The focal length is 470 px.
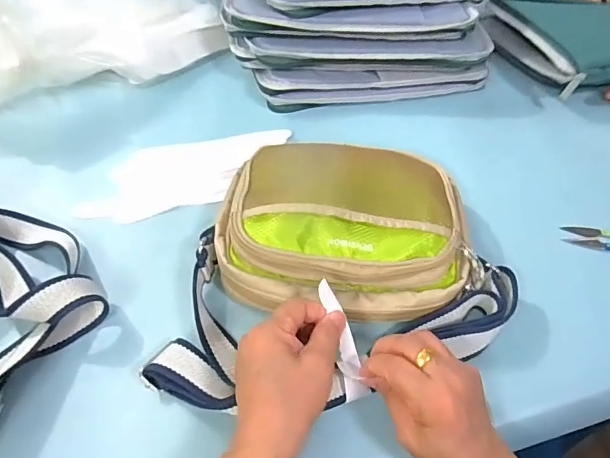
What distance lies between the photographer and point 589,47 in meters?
0.779

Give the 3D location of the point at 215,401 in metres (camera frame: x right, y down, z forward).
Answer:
(-0.063, 0.123, 0.341)

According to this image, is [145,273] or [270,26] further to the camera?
[270,26]

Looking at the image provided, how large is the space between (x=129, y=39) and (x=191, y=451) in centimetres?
50.5

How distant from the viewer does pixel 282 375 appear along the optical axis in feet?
0.957

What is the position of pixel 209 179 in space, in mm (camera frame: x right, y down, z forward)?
(-102, -53, 515)

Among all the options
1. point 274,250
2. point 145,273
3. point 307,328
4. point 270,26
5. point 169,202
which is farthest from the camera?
point 270,26

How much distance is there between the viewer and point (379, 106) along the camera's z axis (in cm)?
60.3

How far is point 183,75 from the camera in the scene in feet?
2.021

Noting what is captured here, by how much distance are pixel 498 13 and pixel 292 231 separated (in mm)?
491

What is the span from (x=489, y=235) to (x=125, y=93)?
0.462 metres

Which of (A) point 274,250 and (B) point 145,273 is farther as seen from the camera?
(B) point 145,273

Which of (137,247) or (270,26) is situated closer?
(137,247)

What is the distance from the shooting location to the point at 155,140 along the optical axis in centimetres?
55.9

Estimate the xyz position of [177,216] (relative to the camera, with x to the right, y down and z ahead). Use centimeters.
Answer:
(-12.8, -1.3, 48.7)

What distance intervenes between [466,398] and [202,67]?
0.516m

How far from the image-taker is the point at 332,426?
1.176ft

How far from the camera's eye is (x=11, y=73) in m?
0.500

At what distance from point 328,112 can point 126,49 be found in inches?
10.45

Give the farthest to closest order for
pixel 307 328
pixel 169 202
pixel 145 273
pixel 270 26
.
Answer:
pixel 270 26
pixel 169 202
pixel 145 273
pixel 307 328

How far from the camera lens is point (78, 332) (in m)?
0.403

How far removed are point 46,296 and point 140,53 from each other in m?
0.358

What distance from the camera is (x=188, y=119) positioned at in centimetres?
58.0
